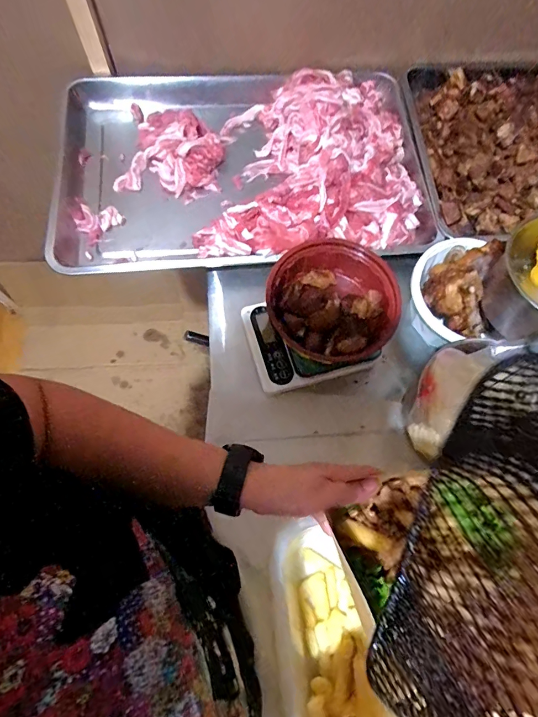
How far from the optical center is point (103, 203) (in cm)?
68.0

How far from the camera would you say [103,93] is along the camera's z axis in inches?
27.83

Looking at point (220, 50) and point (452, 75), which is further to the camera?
point (220, 50)

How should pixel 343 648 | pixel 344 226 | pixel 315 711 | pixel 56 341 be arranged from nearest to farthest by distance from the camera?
pixel 315 711, pixel 343 648, pixel 344 226, pixel 56 341

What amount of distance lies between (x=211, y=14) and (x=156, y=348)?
3.326 feet

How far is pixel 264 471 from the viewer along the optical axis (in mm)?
348

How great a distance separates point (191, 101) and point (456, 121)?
1.593ft

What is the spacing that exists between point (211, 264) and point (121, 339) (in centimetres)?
104.3

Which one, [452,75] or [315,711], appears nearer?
[315,711]

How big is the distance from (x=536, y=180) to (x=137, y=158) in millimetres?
660

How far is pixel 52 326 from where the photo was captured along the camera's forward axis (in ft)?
4.961

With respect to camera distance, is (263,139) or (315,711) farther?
(263,139)

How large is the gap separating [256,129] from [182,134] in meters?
0.136

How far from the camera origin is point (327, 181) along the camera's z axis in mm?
571

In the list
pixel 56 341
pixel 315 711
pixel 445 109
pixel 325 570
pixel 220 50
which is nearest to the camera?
pixel 315 711

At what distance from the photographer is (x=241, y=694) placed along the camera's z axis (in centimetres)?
25.5

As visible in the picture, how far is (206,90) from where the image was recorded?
0.731m

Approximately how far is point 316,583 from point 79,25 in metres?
0.810

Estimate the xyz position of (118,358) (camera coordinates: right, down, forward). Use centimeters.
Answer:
(-57.6, -0.1, 151.6)

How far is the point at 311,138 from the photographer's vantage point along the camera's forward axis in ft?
1.916

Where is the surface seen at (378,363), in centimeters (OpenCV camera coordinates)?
(16.3, 0.7, 59.0)

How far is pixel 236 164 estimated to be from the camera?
26.99 inches

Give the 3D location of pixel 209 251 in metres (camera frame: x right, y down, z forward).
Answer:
(-0.091, -0.164, 0.607)
